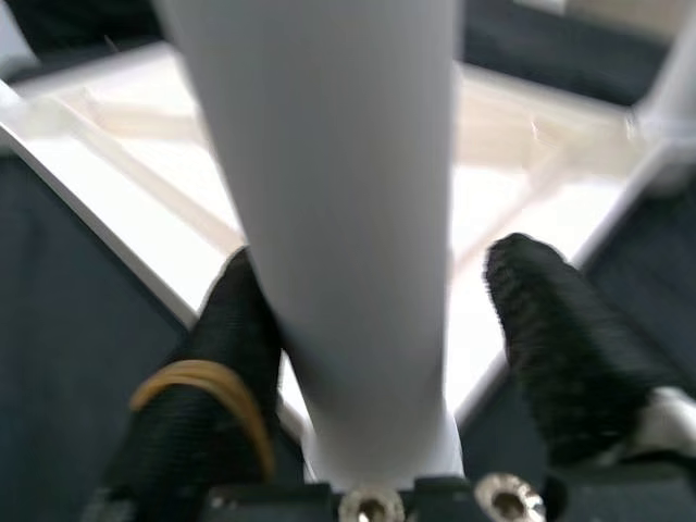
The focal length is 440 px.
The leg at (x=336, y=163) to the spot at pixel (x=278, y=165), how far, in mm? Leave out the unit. 8
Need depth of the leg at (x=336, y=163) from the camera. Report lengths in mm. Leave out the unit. 58
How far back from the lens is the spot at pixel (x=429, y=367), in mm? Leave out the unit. 86
